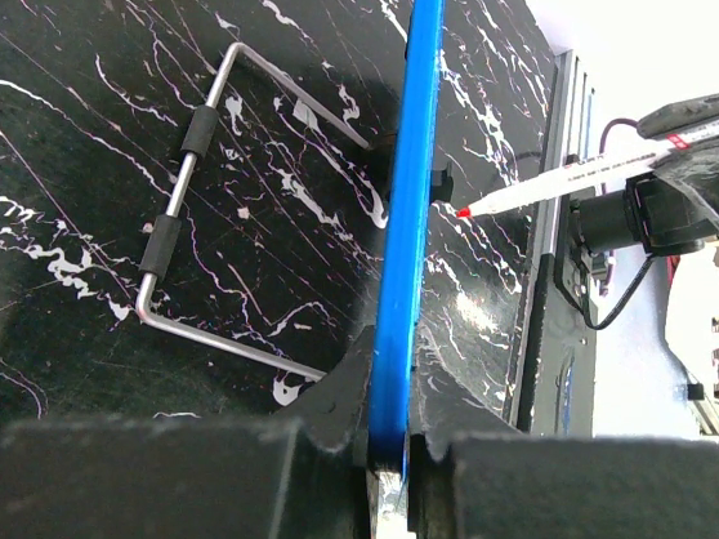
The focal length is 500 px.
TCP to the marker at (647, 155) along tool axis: 6.5 cm
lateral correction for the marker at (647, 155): 9.0 cm right
